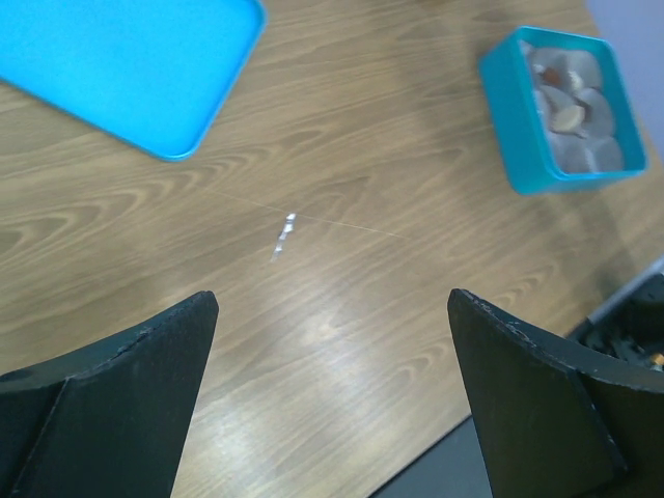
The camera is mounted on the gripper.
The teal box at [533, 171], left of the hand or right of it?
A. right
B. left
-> A.
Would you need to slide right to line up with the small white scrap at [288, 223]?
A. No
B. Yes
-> A.
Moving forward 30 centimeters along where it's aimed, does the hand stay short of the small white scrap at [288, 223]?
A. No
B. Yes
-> A.
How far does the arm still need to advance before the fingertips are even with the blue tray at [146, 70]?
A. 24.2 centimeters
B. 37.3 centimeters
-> A.
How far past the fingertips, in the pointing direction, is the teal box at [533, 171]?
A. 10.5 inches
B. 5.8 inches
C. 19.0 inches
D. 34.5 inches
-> A.
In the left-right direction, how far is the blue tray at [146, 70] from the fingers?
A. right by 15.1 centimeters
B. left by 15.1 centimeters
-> B.
